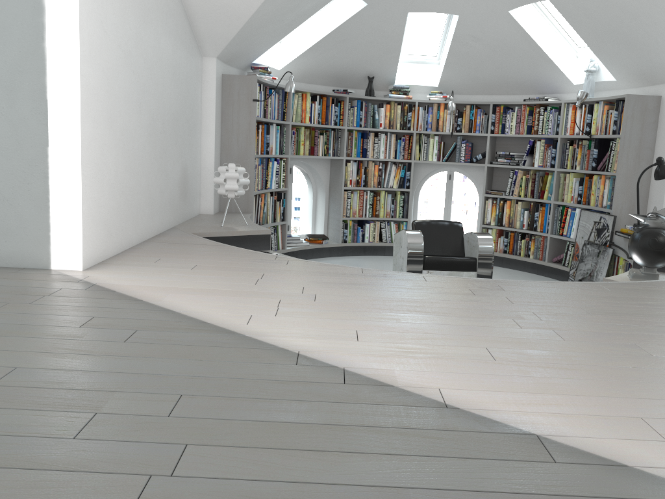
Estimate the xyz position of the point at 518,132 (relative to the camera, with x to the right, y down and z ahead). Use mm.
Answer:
(2275, -1214, 7039)

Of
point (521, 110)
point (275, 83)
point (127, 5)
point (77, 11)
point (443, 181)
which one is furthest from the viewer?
point (443, 181)

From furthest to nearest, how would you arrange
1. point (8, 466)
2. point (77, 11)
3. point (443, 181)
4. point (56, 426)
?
point (443, 181) > point (77, 11) > point (56, 426) > point (8, 466)

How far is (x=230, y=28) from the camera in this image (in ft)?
16.1

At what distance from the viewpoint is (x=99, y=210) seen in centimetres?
318

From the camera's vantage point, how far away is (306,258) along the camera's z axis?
7146 mm

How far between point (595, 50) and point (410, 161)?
2.51 meters

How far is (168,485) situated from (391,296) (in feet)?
5.71

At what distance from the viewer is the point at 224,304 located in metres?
2.51

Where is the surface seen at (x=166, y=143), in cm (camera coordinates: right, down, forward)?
(-126, -67, 437)

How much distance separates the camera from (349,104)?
7.28m

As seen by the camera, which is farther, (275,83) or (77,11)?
(275,83)

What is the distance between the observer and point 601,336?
232cm

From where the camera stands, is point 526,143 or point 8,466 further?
point 526,143

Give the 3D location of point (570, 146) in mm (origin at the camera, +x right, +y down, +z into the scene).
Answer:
(2700, -972, 6530)

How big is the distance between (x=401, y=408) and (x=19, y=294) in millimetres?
1827

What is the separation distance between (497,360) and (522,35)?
5310 millimetres

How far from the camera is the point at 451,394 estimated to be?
5.56 ft

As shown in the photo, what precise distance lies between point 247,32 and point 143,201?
6.76ft

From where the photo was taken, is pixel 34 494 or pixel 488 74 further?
pixel 488 74

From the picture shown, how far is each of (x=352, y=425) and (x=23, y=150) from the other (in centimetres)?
235

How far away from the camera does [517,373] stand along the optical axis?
1881 mm

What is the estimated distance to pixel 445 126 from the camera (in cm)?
745
